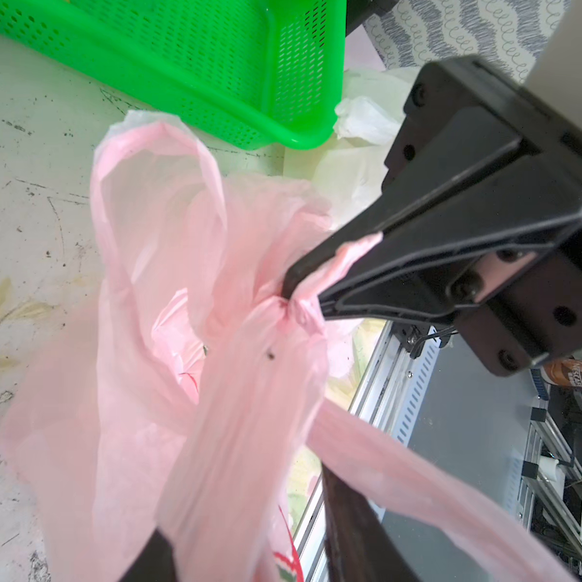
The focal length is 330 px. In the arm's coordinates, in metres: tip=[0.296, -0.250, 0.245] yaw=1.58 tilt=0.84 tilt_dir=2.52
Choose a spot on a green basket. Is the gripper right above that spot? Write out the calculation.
Green basket: pixel (238, 65)
Spot straight below the gripper: (123, 387)
Offset right in the picture ~ 0.102 m
Offset up in the picture ~ 0.339 m
Picture right, in the arm's axes = (cos(yaw), sin(yaw)) = (cos(1.58), sin(1.58)) = (-0.009, 1.000)
Picture up, in the arm's axes = (-sin(yaw), cos(yaw)) = (-1.000, -0.009)
Move = offset right * picture right + offset up * picture up = 0.102 * (-0.009, 1.000) + 0.339 * (-1.000, -0.009) = (-0.340, 0.099) m
Target = tip + move = (0.296, -0.250) + (-0.340, 0.099) = (-0.044, -0.151) m
Length of the move = sqrt((-0.340)**2 + 0.099**2) = 0.354 m
Lined up (within 0.02 m)? 0.354 >= 0.02, so no
